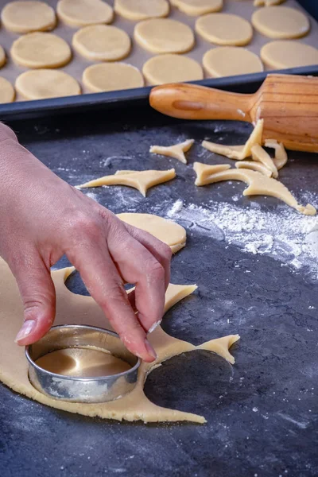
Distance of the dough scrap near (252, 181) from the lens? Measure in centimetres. 77.0 centimetres
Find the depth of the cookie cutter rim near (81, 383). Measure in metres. 0.549 metres
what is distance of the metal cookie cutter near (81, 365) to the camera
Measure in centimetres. 57.4 centimetres
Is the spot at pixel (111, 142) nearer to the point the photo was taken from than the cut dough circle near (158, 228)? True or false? false
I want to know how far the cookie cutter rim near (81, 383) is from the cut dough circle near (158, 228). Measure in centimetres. 18.7 centimetres
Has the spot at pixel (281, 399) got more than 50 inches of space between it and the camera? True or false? false
